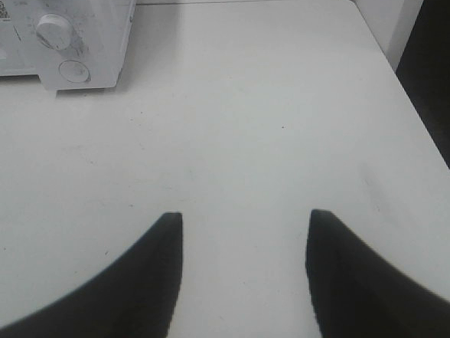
- How far in front of the tool tip does the round button at (73, 71) sit along the tool axis, ignoring sideways offset? No need to be exact. Tell me briefly.
- Roughly 39 centimetres ahead of the tips.
- how much left or right till im lined up with the round button at (73, 71)
No need to be exact. Tell me briefly.
- Looks like 21 centimetres left.
